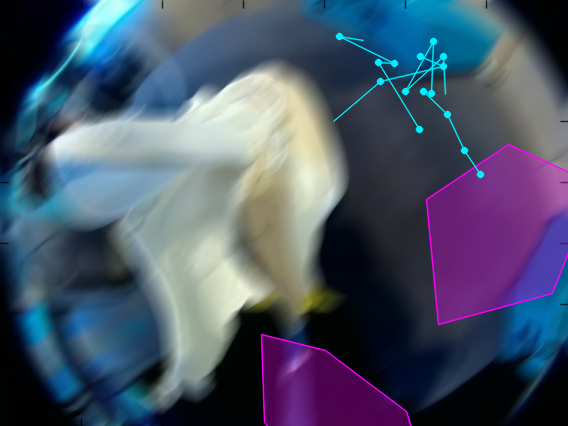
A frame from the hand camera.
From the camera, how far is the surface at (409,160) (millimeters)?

196 millimeters.

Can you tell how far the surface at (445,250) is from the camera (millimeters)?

178 millimeters.

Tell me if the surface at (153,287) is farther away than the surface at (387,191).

Yes.

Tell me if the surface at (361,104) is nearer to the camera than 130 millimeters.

No.

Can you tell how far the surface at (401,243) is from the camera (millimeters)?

191 millimeters.

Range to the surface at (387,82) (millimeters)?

207 millimeters.

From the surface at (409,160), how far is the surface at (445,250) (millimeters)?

123 millimeters.

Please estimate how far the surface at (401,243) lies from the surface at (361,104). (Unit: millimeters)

191 millimeters.

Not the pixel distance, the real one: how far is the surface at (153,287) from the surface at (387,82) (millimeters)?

533 millimeters.

